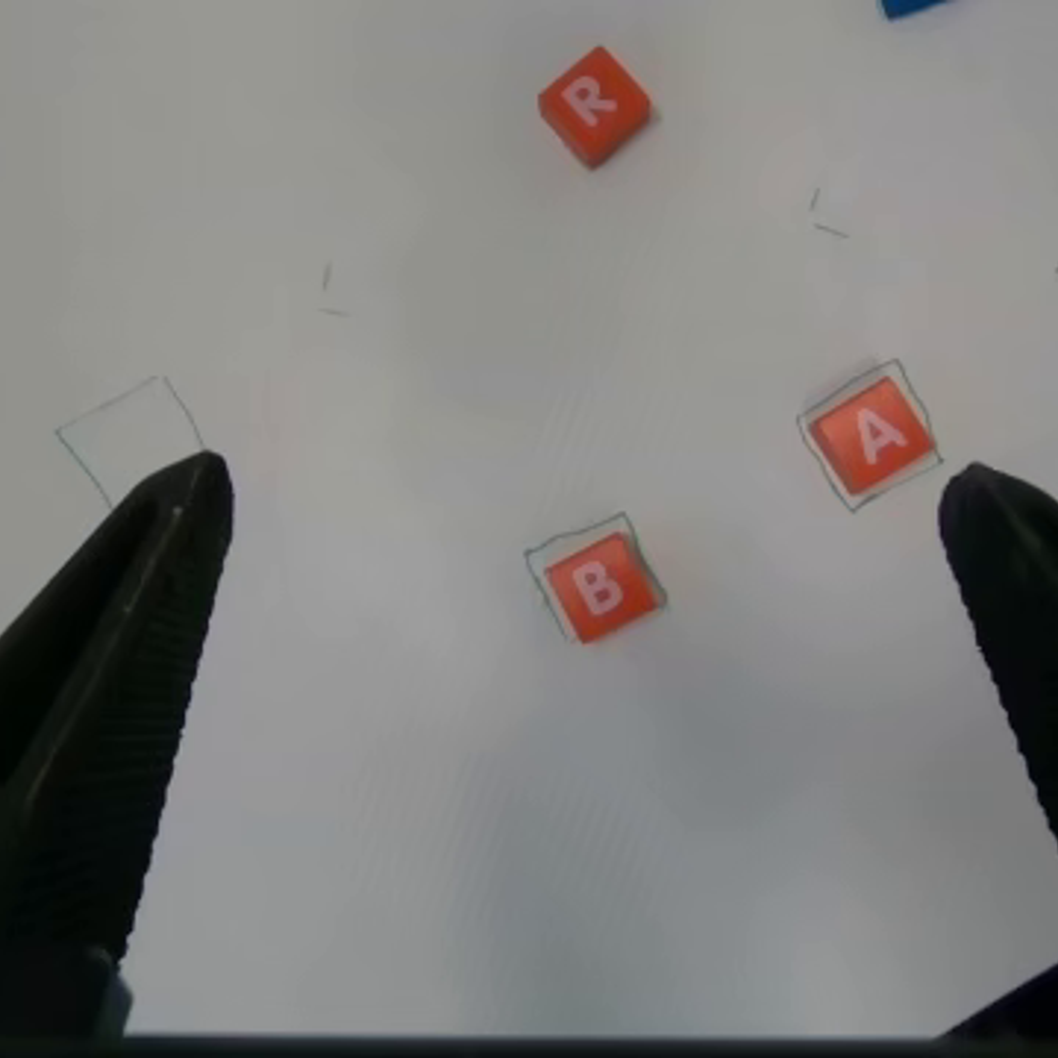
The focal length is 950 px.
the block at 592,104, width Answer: Edge to edge, the block at 592,104 spans 3.3 cm.
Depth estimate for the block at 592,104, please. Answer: The estimated depth of the block at 592,104 from the camera is 34.0 cm.
